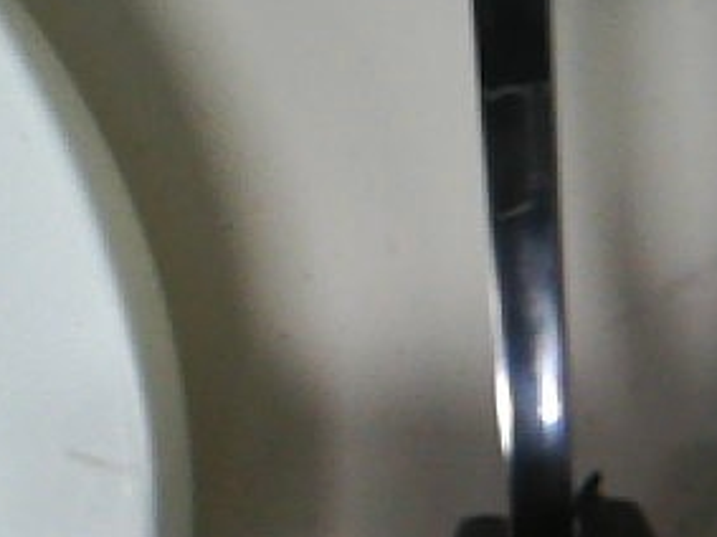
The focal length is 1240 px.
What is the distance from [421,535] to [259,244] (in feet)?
0.12

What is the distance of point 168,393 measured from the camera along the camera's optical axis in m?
0.14

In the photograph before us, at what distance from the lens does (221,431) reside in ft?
0.47

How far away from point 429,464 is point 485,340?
0.048ft

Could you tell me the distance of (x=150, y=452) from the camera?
5.61 inches

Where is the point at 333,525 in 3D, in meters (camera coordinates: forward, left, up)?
(0.137, 0.003, -0.028)

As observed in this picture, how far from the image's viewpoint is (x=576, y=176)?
0.12 metres

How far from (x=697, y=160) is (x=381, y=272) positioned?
35mm

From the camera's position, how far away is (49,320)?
0.500 ft

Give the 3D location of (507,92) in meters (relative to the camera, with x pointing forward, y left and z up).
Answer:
(0.101, -0.012, 0.014)

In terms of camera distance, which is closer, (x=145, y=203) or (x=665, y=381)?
(x=665, y=381)

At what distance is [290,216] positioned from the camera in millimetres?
136

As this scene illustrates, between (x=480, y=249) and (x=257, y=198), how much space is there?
0.03m

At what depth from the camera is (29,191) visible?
5.98 inches

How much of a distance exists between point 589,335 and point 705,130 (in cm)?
2.4

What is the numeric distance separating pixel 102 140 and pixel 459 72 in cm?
4.3

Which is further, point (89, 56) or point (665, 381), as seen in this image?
point (89, 56)

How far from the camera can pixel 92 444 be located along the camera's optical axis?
0.497ft

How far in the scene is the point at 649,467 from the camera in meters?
0.12

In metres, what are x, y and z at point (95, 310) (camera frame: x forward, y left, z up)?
(0.150, 0.030, -0.005)
